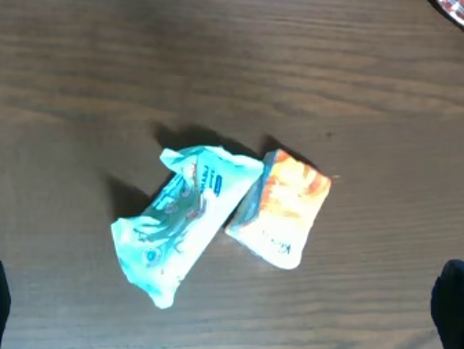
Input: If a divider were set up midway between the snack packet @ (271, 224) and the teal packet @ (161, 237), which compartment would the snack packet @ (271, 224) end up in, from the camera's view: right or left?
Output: right
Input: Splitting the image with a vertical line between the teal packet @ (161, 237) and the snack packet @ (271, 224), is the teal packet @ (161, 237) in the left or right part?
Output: left
